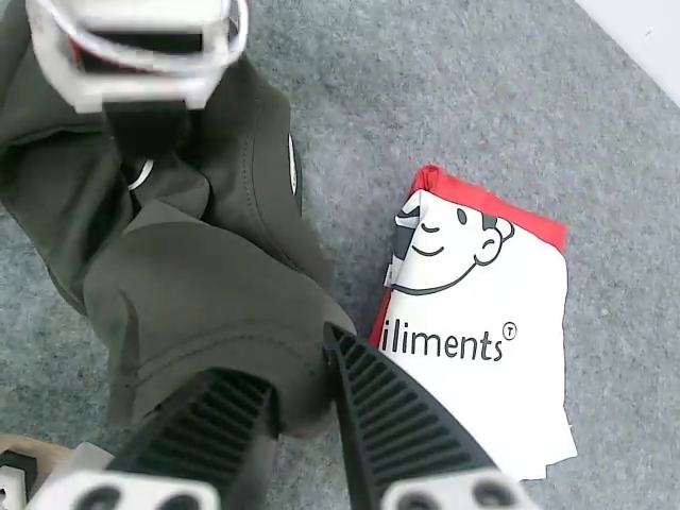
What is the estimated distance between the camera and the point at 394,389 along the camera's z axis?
0.105 m

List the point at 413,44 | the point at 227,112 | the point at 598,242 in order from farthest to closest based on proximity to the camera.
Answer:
1. the point at 598,242
2. the point at 413,44
3. the point at 227,112

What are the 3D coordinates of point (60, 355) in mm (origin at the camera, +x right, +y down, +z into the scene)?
(-139, 48, 230)

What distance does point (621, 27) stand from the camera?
0.473 m

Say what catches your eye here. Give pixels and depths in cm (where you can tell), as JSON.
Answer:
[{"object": "folded white-and-red shirt", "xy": [478, 319], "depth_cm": 29.8}, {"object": "dark shirt", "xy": [203, 286]}]

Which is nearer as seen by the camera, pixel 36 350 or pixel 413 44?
pixel 36 350

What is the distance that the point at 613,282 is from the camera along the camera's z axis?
43.3cm

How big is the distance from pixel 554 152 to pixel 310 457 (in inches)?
12.65

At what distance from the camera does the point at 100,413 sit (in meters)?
0.235

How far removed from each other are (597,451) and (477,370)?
0.183 m

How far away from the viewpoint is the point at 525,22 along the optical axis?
0.426 m

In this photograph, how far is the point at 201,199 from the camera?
8.68 inches

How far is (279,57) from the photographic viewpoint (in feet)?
1.007

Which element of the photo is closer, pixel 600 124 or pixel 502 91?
pixel 502 91

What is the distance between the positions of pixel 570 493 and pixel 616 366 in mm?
117

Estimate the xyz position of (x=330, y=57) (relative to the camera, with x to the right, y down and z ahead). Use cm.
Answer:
(-1.3, -13.4, 32.5)

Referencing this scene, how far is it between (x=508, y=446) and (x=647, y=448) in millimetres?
217

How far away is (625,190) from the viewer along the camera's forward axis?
1.514 ft
